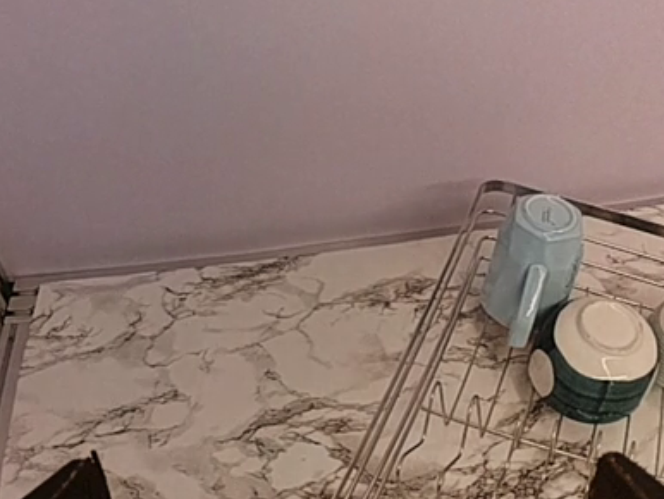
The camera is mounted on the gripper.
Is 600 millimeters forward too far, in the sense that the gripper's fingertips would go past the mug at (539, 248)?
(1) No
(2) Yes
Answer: 2
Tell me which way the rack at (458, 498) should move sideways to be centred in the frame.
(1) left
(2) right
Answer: 1
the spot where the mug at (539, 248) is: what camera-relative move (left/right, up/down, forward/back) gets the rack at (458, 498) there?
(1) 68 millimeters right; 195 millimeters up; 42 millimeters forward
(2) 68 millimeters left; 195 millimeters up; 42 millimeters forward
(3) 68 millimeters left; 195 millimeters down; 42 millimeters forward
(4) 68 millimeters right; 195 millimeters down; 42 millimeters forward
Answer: 1
